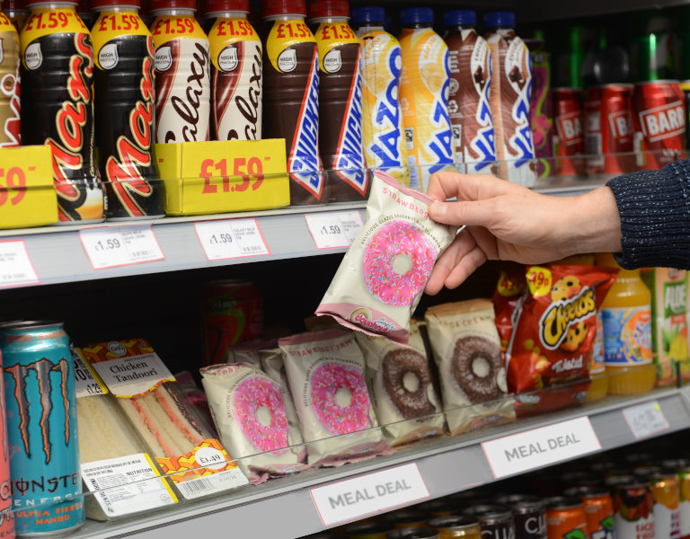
Prompt: How long would the price label holder near <224, 176> be if I held it up to a ruler?
[A] 0.11 m
[B] 0.23 m
Response: A

Prompt: How far from the camera would you say the bottle of orange juice near <627, 332> is?
[A] 0.83 m
[B] 1.55 m
[C] 2.89 m
[D] 0.45 m
Response: B

Prompt: Need the bag of crisps near <554, 335>'s length.
[A] 0.10 m
[B] 0.17 m
[C] 0.28 m
Response: B

Prompt: Length of the banana milkshake bottle near <425, 97>?
[A] 0.19 m
[B] 0.29 m
Response: A

Prompt: What's the real length of the doughnut packet with pink icing near <386, 262>, longest dimension?
[A] 0.14 m
[B] 0.25 m
Response: A

Prompt: Could you tell me the width of the bottle of orange juice near <627, 332>?
[A] 0.01 m
[B] 0.05 m
[C] 0.02 m
[D] 0.03 m
Response: B

Prompt: Along the viewing direction, how far away is the banana milkshake bottle near <425, 97>?
[A] 1.39 m
[B] 0.90 m
Response: A

